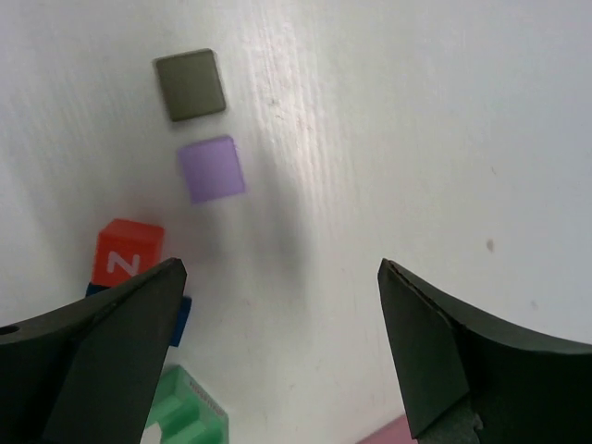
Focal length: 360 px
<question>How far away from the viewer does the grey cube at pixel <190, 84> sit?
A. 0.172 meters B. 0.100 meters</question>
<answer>A.</answer>
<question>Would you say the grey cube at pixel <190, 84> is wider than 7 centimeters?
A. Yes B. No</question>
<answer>B.</answer>
